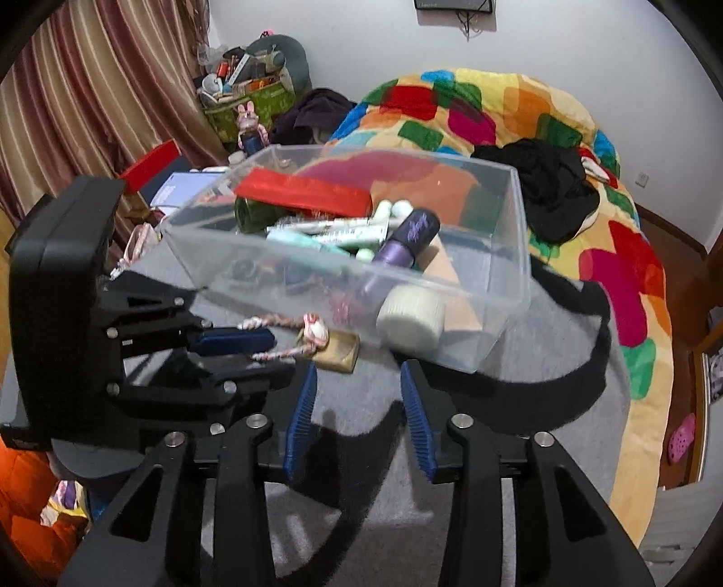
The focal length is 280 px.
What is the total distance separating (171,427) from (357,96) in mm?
1899

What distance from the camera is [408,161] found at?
22.5 centimetres

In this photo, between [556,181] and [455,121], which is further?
[455,121]

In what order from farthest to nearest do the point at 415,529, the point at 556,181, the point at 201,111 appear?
the point at 201,111 > the point at 556,181 > the point at 415,529

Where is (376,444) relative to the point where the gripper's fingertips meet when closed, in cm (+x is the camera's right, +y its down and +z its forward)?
(1.0, 4.3, 1.1)

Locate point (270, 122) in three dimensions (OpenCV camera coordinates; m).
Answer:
(-0.509, -1.068, 1.380)

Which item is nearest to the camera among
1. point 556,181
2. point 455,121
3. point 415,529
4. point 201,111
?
point 415,529

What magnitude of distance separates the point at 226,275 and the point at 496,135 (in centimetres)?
74.1

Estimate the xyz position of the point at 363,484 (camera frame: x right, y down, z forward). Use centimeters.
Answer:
(0.5, 9.8, 12.5)

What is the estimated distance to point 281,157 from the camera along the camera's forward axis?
0.27 meters

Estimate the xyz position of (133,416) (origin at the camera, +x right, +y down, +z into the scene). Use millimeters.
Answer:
(-97, 51, 85)

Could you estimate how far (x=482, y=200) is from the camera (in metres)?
0.22

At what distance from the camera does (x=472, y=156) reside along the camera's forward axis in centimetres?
56.1

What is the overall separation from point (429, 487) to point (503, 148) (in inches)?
26.23

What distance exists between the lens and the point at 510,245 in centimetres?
15.2

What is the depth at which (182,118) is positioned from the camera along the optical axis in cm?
124.0

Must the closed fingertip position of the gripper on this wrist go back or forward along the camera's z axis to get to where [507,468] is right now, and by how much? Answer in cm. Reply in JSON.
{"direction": "back", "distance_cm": 6.8}

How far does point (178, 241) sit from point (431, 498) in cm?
24.4

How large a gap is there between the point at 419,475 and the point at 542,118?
2.701ft

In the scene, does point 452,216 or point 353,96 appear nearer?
point 452,216

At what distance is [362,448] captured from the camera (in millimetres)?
139

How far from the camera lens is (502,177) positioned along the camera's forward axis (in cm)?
19.8

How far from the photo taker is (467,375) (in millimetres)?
160

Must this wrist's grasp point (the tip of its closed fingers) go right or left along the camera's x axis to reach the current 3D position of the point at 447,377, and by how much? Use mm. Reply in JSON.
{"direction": "right", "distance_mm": 56}

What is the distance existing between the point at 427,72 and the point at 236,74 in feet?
4.50

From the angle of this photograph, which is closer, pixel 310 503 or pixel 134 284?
pixel 310 503

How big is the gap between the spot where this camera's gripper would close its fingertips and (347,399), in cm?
3.8
